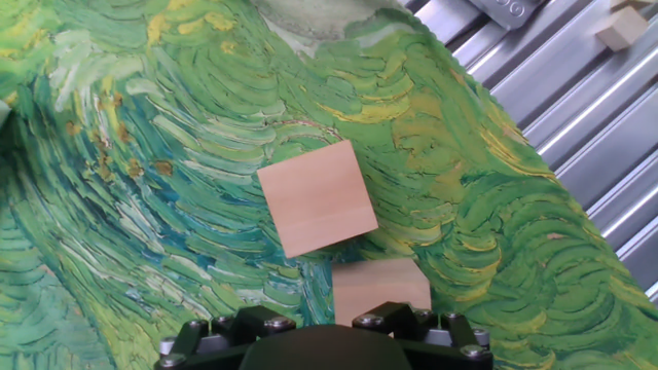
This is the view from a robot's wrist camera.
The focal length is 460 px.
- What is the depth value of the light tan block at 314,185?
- The light tan block at 314,185 sits about 282 mm away.
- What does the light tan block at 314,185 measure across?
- Something like 59 mm.
